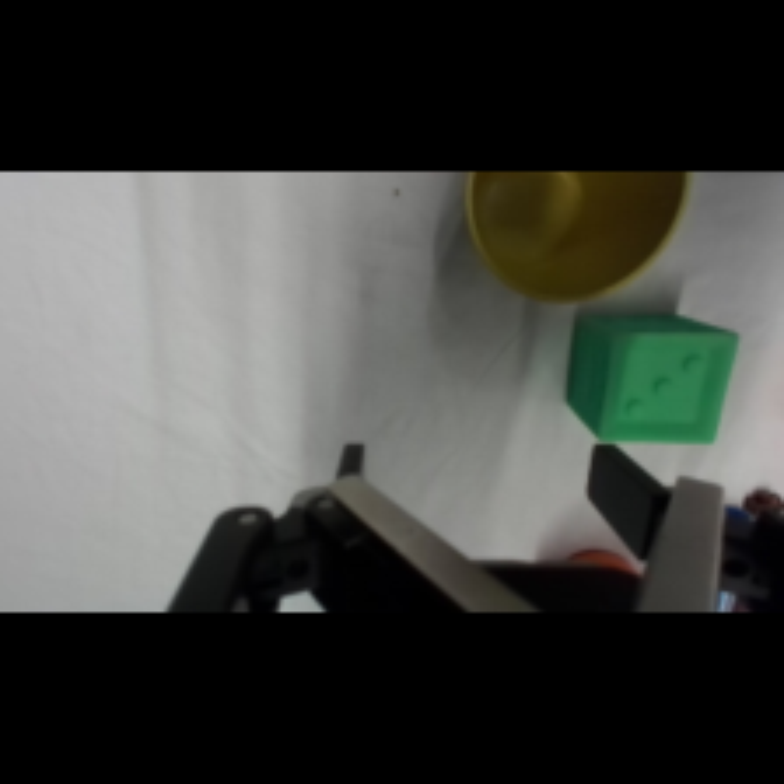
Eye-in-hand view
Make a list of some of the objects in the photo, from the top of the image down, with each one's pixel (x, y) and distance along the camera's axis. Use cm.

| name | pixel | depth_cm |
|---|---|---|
| yellow bowl | [551, 236] | 23.1 |
| green cube | [663, 379] | 20.2 |

